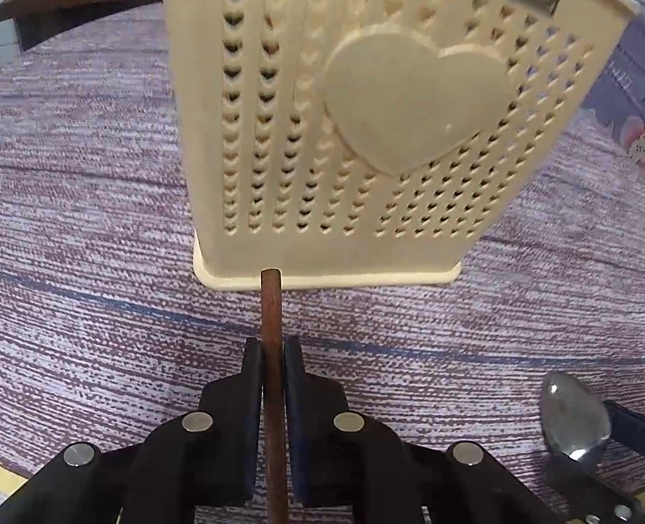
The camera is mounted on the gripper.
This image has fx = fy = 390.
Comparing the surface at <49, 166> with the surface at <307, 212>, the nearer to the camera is the surface at <307, 212>.
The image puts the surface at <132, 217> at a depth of 17.4 cm.
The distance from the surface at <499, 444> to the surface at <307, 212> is 13.0 cm.
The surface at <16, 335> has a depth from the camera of 12.7 cm.
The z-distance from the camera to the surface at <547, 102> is 9.9 cm.
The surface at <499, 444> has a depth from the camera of 14.4 cm.
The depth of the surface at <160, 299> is 15.3 cm.
